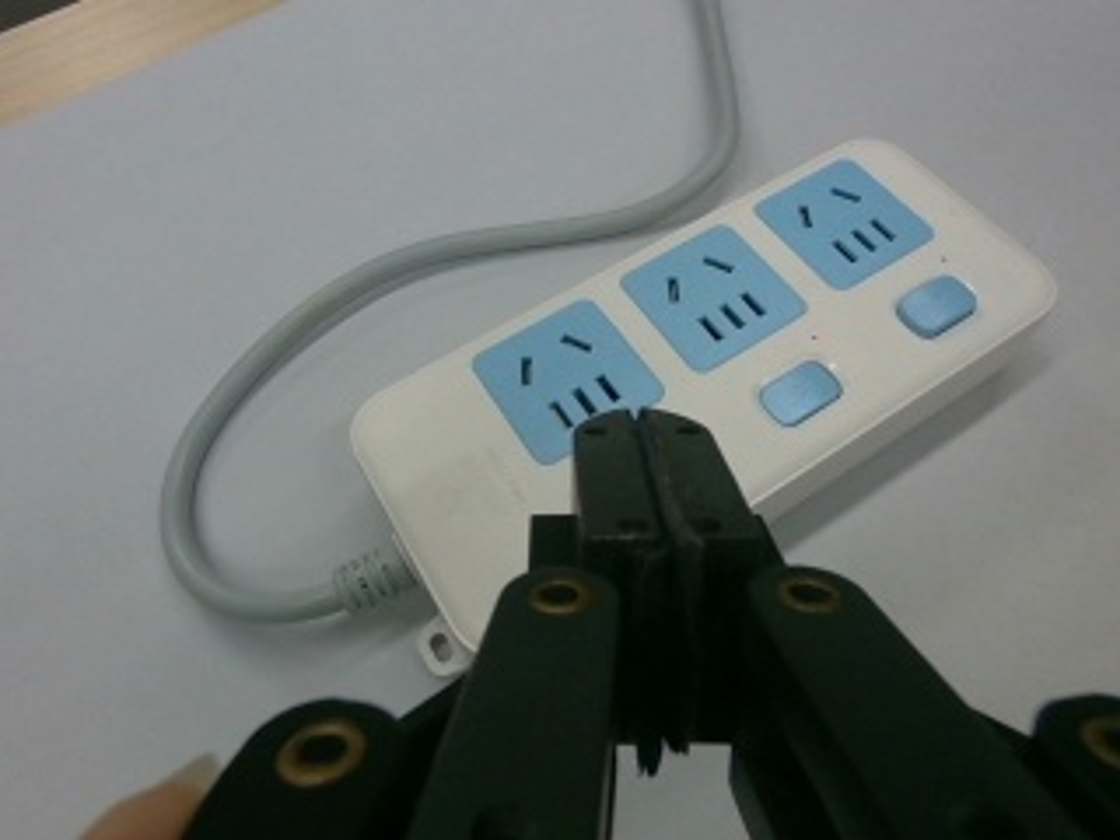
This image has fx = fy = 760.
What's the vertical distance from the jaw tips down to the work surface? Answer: around 7.6 centimeters
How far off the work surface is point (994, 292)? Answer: around 2.9 centimeters
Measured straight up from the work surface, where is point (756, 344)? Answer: around 2.9 centimeters
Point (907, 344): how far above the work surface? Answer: around 2.9 centimeters
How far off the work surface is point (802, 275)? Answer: around 2.9 centimeters
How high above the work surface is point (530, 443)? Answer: around 2.9 centimeters
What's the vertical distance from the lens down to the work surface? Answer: around 18.0 centimeters
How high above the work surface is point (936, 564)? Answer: around 0.0 centimeters
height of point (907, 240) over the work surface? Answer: around 3.0 centimeters
